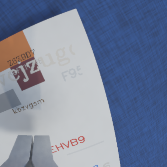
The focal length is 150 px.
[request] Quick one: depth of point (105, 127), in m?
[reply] 0.119
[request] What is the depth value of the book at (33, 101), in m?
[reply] 0.096
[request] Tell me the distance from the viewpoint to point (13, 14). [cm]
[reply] 9.0
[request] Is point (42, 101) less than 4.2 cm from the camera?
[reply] No.
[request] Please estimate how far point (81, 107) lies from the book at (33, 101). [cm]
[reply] 3.6
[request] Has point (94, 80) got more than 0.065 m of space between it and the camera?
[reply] Yes.
